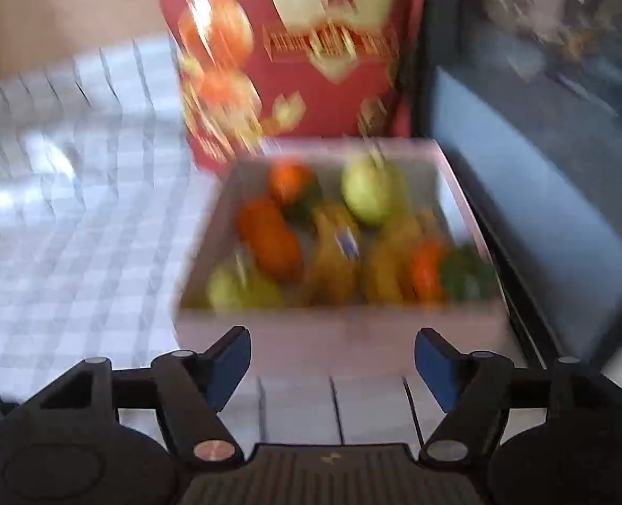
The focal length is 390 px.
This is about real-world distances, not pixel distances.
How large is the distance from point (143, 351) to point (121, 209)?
0.211 m

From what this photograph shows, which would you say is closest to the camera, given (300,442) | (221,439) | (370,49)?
(221,439)

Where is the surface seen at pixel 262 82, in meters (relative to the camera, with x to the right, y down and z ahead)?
(-0.046, -0.158, 0.345)

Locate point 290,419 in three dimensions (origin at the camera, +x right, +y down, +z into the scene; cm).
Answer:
(-1.3, 10.4, 23.1)

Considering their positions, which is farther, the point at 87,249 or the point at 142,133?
the point at 142,133

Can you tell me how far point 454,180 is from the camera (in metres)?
0.305

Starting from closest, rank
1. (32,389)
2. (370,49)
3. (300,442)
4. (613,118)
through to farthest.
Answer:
1. (613,118)
2. (300,442)
3. (32,389)
4. (370,49)

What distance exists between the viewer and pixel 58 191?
0.417 meters

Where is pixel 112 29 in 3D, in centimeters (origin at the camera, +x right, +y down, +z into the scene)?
(-25.0, -27.1, 38.5)

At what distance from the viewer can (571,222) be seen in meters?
0.190

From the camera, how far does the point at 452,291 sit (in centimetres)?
21.0

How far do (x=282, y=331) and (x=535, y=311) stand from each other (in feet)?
0.538

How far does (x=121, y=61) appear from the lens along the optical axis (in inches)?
16.17

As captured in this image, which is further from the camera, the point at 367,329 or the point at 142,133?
the point at 142,133

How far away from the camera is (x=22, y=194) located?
1.340 ft

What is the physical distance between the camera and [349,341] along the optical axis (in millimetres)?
210

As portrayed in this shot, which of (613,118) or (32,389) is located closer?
(613,118)

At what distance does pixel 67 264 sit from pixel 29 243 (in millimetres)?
94

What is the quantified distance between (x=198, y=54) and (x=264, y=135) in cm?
10.9

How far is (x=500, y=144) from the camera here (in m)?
0.265

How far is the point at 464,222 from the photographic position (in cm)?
27.3

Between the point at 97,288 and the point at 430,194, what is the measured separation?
1.047ft

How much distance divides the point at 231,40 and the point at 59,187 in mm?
281
